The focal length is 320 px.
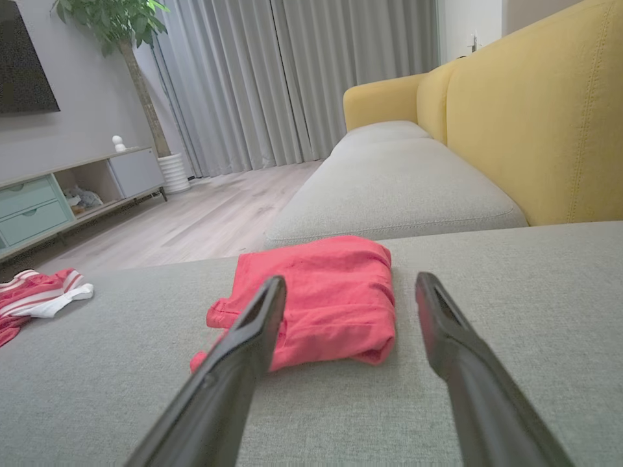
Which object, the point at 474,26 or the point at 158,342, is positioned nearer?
the point at 158,342

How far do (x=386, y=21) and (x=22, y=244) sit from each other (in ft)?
11.452

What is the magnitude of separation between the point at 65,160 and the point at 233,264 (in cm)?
284.7

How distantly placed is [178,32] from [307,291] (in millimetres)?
4288

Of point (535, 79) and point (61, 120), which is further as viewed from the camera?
point (61, 120)

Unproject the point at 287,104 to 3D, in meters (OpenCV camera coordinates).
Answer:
(-0.252, -1.434, 3.734)

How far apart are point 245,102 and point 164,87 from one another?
0.942m

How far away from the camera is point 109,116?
10.192 feet

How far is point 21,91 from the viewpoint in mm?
2308

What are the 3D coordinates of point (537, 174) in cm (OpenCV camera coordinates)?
(43.2, -11.5, 57.9)

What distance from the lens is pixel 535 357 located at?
20.7cm

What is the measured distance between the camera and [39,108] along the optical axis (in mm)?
2416

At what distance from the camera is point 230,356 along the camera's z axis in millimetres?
79

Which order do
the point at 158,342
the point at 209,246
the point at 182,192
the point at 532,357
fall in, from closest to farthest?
the point at 532,357
the point at 158,342
the point at 209,246
the point at 182,192

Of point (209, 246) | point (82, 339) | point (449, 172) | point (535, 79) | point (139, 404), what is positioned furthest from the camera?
point (209, 246)

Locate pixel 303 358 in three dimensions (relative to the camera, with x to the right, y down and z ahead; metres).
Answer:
(-0.006, 0.088, 0.222)

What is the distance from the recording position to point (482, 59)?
952 mm

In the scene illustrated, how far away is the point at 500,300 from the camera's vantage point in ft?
0.882

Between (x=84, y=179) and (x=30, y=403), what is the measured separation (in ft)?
9.544

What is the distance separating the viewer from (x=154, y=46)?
3.775 m

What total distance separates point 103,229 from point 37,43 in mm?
1429

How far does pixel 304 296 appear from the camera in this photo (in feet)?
0.865

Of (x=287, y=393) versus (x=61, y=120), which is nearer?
(x=287, y=393)
